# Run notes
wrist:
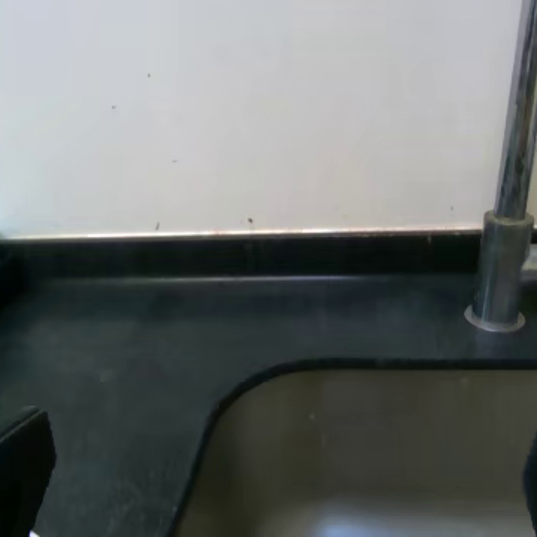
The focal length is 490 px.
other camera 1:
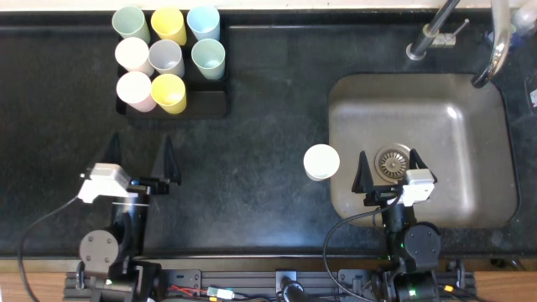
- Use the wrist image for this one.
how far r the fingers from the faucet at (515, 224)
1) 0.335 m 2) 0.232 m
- 1) 0.335 m
